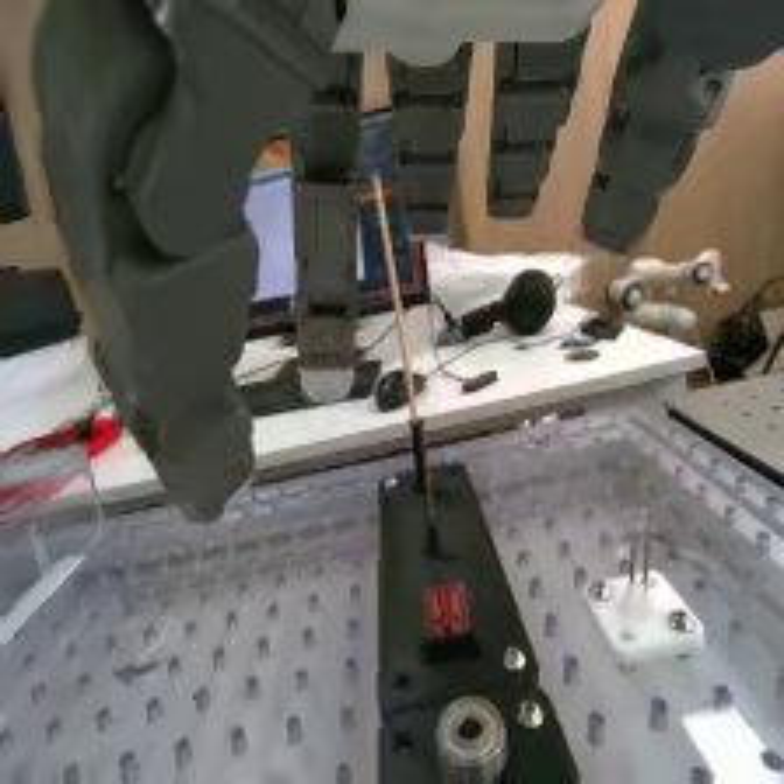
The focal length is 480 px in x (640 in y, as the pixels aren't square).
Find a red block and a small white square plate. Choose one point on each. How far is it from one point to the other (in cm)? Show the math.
Red block: at (446, 610), depth: about 21.6 cm
Small white square plate: at (642, 614), depth: about 21.2 cm
Offset across the image: about 8.7 cm
Depth offset = 21.6 - 21.2 = 0.4 cm
Straight-line distance = sqrt(offset across the image^2 + depth offset^2) = sqrt(8.7^2 + 0.4^2) = 8.7 cm
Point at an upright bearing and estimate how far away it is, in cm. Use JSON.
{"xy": [470, 736], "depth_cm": 16.6}
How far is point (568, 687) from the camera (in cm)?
19.7
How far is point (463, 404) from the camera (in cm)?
71.5
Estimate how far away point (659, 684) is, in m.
0.190
